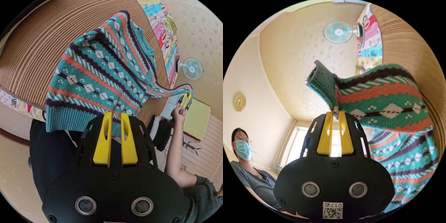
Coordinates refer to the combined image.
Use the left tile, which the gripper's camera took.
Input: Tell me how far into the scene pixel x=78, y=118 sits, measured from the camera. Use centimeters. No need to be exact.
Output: 31
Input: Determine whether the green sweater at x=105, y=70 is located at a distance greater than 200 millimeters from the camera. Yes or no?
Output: yes
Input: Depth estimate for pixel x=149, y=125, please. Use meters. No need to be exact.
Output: 0.87
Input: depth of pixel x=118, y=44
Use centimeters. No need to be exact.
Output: 26
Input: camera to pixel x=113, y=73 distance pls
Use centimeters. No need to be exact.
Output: 34
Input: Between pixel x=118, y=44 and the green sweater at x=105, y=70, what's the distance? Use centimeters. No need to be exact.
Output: 13
